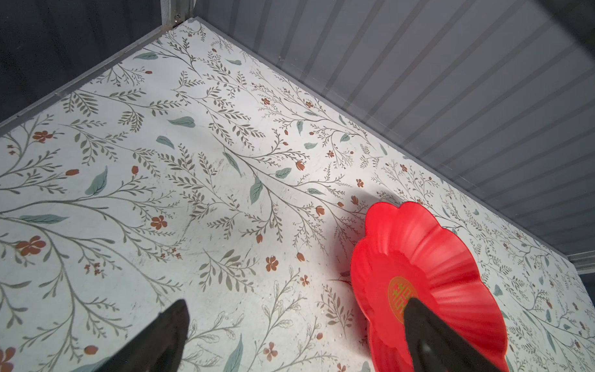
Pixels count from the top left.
> For this image, determine the depth of the red flower-shaped fruit bowl at <456, 261>. Use mm. Format: JSON
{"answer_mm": 343}
> Tell me how far it is between the spot at pixel <102, 349> and the red flower-shaped fruit bowl at <456, 261>. Use mm. Format: JSON
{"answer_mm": 439}
> how far away is the spot at pixel <442, 360> from the camera in this shot
Use mm. Format: JSON
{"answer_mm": 71}
